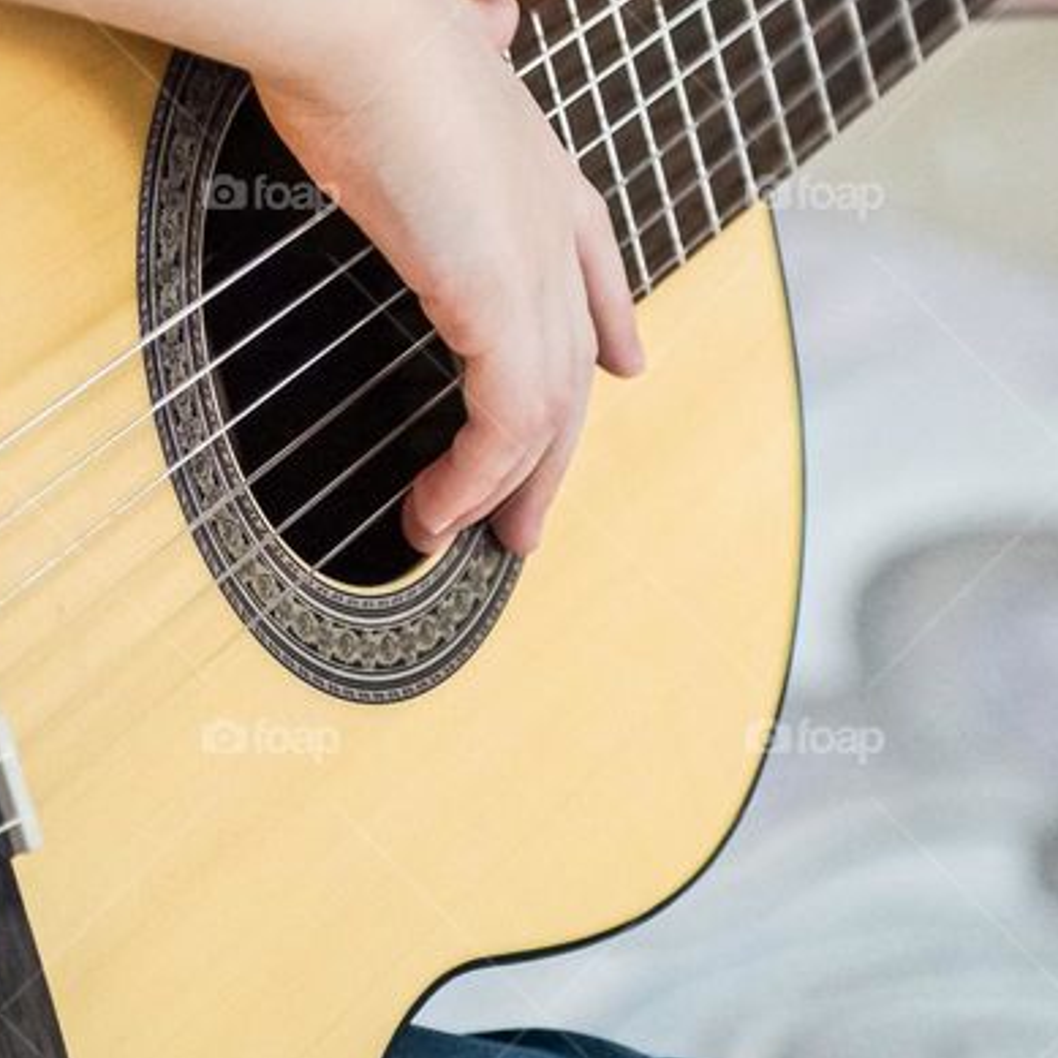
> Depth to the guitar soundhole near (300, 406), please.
26.3 inches
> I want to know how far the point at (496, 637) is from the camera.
27.8 inches
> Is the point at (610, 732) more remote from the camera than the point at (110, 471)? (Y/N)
Y
